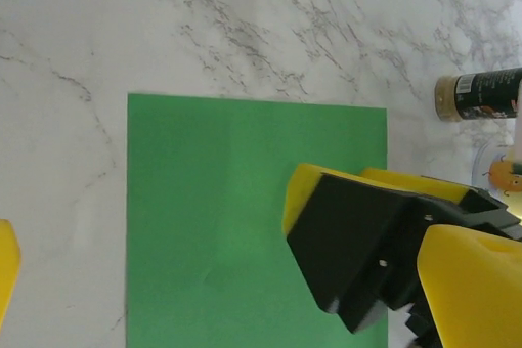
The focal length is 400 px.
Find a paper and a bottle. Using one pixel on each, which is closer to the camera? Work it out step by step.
Paper: pixel (219, 297), depth ≈ 19.9 cm
Bottle: pixel (478, 95), depth ≈ 29.8 cm
Comparison: 19.9 < 29.8
Closer: paper
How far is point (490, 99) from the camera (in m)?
0.29
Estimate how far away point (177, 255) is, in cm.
18.6
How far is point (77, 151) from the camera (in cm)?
16.1
